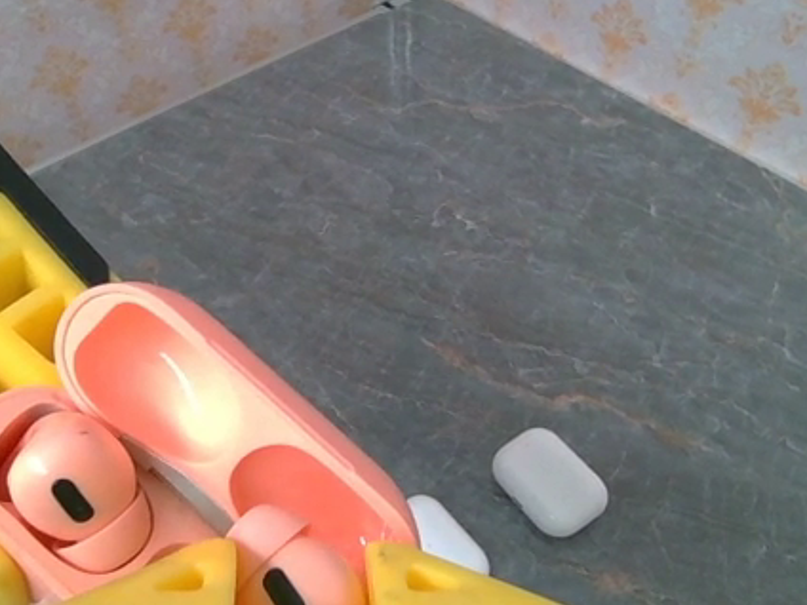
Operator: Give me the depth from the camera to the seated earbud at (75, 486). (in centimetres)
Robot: about 9 cm
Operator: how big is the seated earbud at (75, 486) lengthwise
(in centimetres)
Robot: about 2 cm
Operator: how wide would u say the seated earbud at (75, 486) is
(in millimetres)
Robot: about 15 mm
